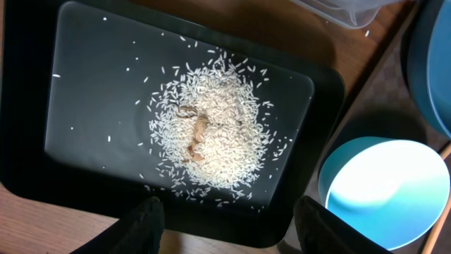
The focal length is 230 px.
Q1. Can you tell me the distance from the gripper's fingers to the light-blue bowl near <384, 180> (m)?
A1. 0.239

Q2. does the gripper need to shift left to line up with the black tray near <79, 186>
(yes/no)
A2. Yes

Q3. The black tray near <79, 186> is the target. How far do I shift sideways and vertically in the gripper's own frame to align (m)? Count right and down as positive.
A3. -0.153, 0.087

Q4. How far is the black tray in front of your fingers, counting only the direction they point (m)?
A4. 0.113

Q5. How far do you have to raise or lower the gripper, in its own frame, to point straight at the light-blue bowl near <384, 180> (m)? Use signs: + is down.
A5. 0.093

